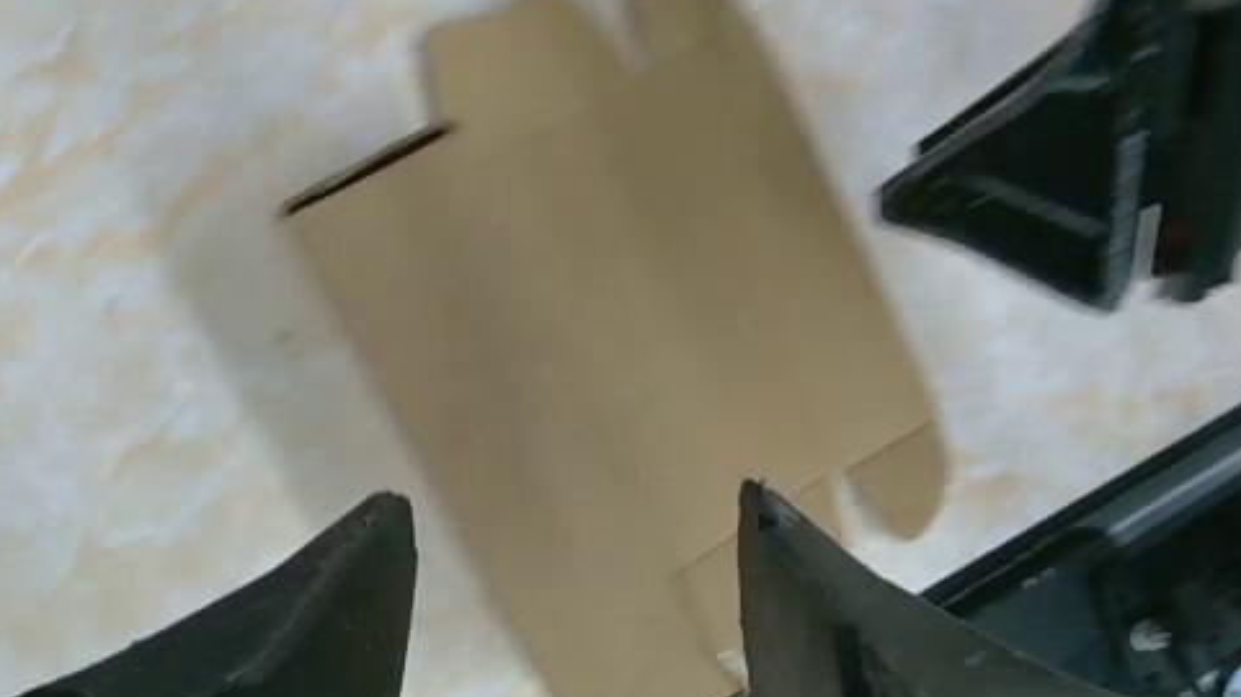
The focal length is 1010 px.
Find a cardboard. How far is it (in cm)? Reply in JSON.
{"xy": [599, 285], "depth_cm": 37.7}
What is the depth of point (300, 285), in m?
0.344
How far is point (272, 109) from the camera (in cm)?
34.1
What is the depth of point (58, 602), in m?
0.323
